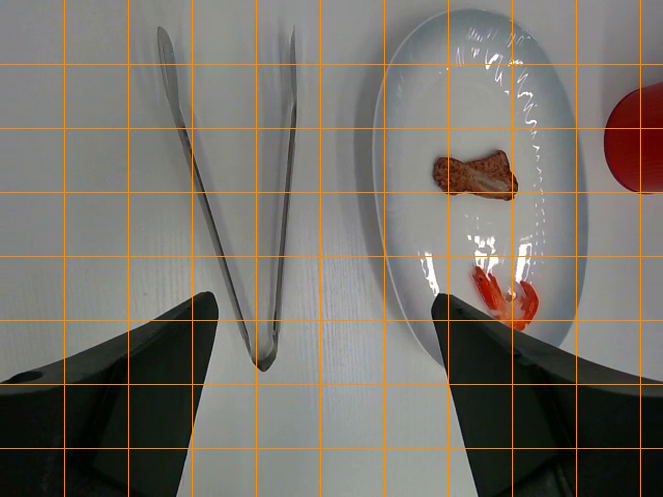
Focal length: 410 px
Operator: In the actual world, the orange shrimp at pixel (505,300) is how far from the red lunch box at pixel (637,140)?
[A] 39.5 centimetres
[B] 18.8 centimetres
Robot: B
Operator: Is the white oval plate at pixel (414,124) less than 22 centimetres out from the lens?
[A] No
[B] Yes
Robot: A
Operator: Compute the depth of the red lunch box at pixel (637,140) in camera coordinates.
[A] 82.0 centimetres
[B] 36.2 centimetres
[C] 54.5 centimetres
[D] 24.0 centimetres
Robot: B
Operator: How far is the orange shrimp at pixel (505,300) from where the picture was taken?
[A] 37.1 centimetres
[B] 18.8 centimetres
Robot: A
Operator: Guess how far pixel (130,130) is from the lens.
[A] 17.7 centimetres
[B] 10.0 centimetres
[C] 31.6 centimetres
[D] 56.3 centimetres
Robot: C
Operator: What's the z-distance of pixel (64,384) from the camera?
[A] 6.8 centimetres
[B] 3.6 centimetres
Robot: A
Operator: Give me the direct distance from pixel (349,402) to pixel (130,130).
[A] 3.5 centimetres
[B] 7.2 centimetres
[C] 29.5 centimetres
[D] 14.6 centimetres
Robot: C
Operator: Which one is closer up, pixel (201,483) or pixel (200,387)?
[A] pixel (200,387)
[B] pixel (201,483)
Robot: A
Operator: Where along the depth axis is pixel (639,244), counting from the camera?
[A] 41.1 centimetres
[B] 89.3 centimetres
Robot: A
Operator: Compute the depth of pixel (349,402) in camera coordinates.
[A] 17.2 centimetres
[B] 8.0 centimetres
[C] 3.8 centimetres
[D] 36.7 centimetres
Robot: D
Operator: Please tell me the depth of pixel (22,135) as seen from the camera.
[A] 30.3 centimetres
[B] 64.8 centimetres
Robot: A
